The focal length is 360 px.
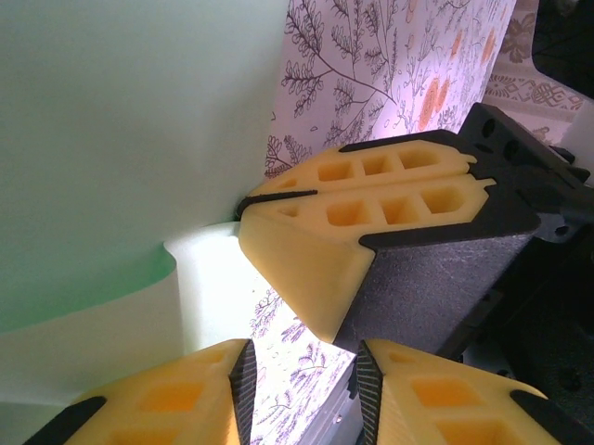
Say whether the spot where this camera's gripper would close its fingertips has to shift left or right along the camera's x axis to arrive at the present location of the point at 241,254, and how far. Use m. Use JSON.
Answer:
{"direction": "left", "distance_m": 0.021}

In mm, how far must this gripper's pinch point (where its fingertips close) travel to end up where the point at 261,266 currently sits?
27

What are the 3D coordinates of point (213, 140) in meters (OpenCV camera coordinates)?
(-0.021, -0.020, 0.088)

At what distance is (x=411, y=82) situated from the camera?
8.22 inches

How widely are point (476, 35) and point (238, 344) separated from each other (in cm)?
36.1

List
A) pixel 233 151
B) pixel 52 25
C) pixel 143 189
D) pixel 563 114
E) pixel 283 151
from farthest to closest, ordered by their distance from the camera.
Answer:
pixel 563 114, pixel 283 151, pixel 233 151, pixel 143 189, pixel 52 25

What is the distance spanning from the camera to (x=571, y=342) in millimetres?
87

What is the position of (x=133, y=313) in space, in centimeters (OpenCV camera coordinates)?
(-4.0, 2.2, 8.5)

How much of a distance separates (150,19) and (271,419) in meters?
0.210

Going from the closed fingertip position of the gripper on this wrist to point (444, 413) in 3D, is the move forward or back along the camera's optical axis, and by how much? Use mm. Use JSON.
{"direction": "back", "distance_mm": 36}

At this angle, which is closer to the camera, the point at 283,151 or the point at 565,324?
the point at 565,324

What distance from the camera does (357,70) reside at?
14.3 cm

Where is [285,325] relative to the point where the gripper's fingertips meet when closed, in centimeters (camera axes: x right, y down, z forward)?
(-0.9, 1.5, 8.1)

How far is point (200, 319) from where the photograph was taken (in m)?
0.111

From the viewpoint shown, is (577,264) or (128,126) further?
(577,264)

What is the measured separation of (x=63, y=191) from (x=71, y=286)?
0.064ft

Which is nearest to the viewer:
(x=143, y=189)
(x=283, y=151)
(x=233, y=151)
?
(x=143, y=189)

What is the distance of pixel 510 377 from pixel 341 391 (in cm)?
30.2

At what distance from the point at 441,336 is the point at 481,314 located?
14mm

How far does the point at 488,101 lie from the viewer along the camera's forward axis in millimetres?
588

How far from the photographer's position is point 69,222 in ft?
0.210

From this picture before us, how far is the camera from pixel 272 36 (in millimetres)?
93

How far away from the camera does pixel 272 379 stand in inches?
7.33

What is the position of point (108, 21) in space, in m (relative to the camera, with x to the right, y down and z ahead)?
(-0.031, -0.032, 0.058)

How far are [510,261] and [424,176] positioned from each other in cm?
3.0

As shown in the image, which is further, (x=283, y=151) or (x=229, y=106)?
(x=283, y=151)

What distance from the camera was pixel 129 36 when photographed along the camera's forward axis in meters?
0.061
